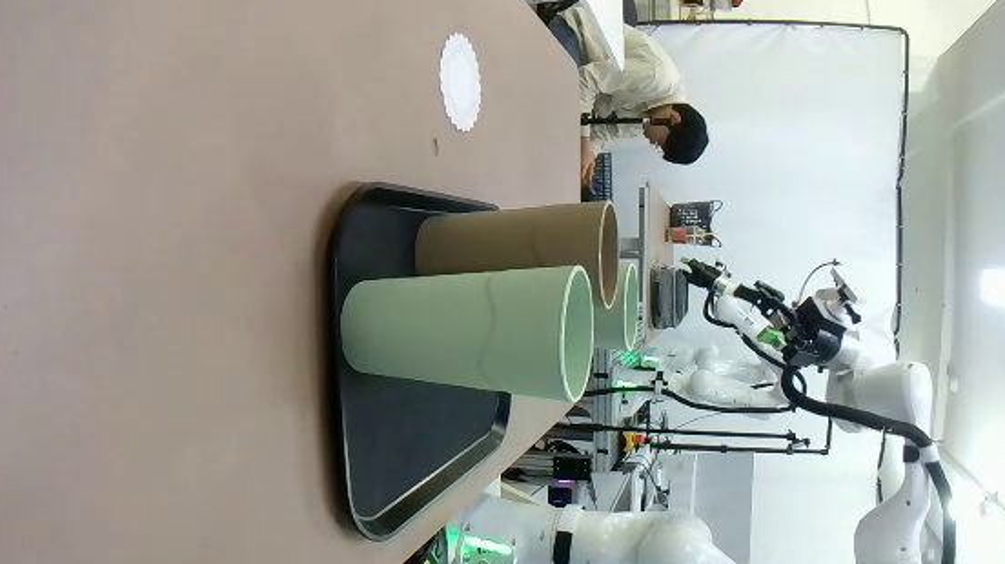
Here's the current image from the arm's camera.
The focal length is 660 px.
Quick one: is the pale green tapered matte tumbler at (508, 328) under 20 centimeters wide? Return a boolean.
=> True
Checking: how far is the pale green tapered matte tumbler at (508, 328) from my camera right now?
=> 37 centimeters.
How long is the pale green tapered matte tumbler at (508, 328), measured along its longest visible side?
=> 16 centimeters.
